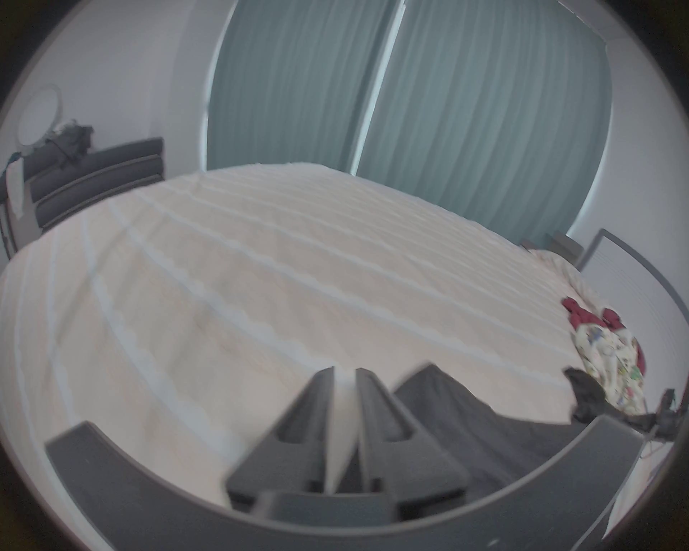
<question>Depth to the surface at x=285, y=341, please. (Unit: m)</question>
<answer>Estimated at 0.132m.</answer>
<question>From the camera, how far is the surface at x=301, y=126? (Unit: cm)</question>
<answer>113.2cm.</answer>
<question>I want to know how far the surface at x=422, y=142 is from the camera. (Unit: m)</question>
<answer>The depth is 0.991m.</answer>
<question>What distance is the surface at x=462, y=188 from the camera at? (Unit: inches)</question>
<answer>Somewhere near 41.8in.</answer>
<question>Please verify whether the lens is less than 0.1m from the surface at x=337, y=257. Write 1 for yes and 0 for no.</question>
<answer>0</answer>
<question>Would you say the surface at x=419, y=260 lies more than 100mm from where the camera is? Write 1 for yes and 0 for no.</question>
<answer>1</answer>
